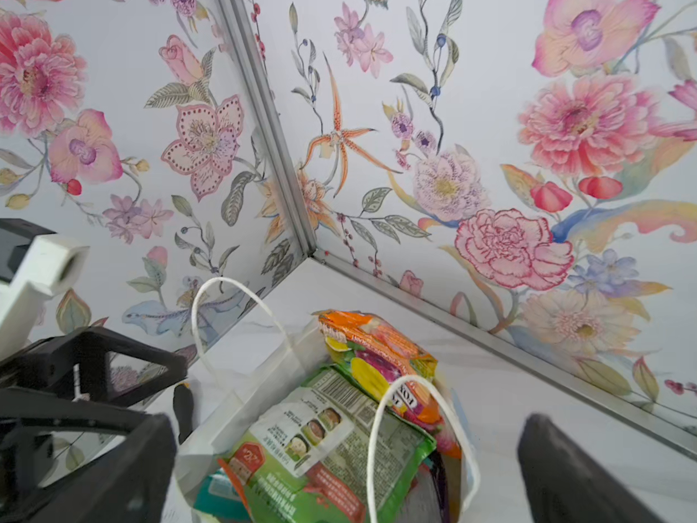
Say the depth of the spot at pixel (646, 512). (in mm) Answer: 68 millimetres
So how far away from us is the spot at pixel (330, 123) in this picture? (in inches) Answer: 23.7 inches
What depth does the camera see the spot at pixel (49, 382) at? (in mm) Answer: 246 millimetres
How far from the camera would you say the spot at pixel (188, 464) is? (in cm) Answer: 30.8 centimetres
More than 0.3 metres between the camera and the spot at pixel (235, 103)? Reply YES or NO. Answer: YES
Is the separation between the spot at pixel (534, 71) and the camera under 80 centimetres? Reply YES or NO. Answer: YES
